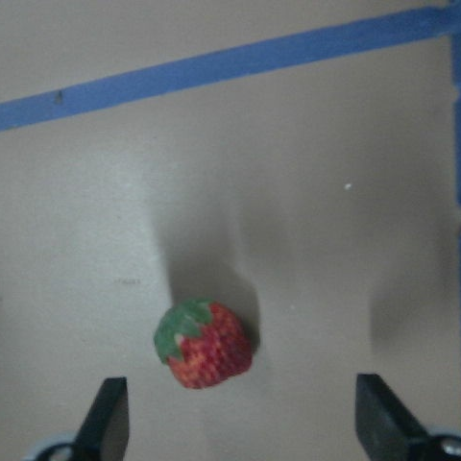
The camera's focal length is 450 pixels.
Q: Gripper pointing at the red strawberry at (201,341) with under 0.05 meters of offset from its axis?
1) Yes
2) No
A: 1) Yes
